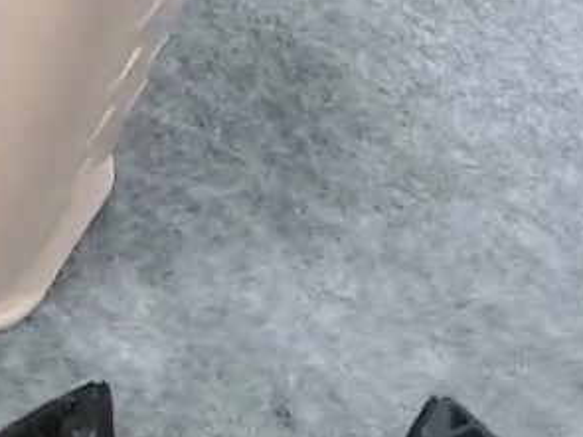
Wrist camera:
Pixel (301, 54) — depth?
Depth: 275mm.
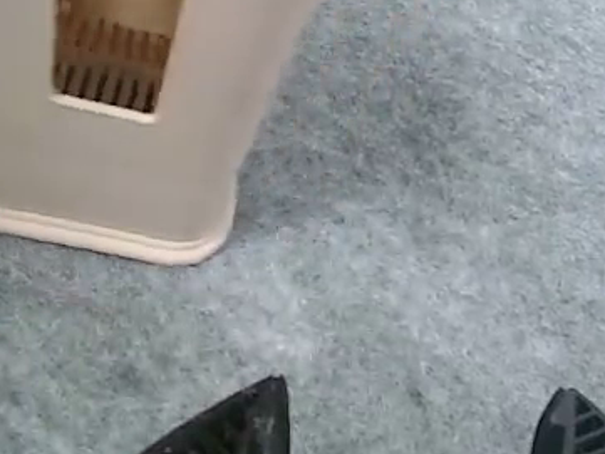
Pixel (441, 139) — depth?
Depth: 258mm.
